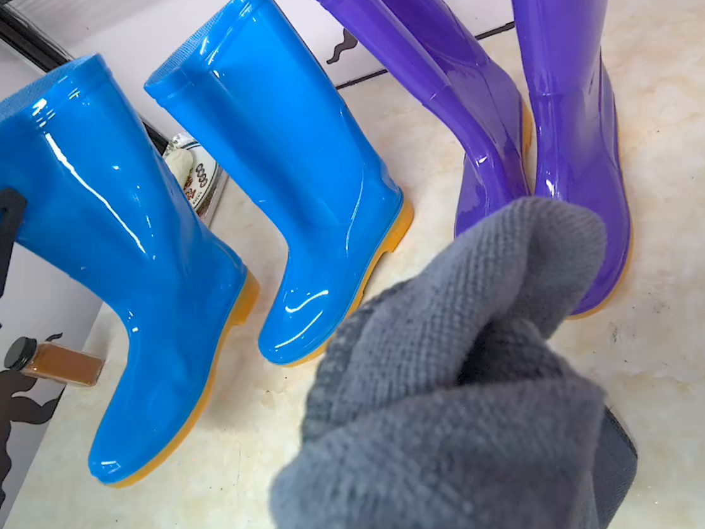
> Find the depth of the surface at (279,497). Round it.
I'd estimate 7 centimeters.
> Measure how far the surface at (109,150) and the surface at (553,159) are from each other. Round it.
Approximately 38 centimeters.
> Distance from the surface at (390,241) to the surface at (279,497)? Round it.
Estimated: 44 centimeters.
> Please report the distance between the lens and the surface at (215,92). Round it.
Around 39 centimeters.
